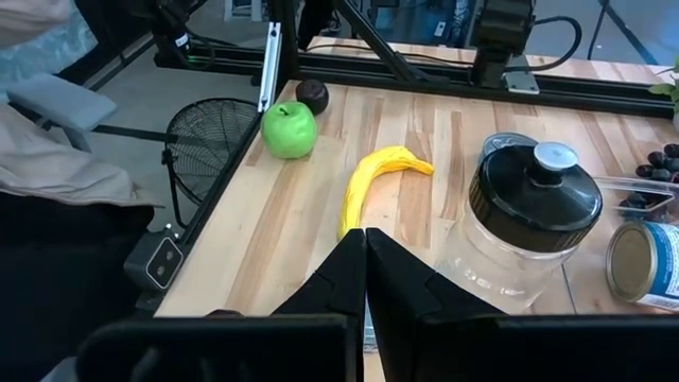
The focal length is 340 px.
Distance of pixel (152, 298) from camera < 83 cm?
Yes.

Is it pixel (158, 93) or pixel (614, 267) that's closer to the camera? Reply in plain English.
That would be pixel (614, 267).

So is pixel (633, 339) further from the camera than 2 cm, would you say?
Yes.

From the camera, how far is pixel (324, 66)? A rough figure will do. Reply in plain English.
Approximately 66 cm.

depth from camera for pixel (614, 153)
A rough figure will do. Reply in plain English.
51 cm or so.

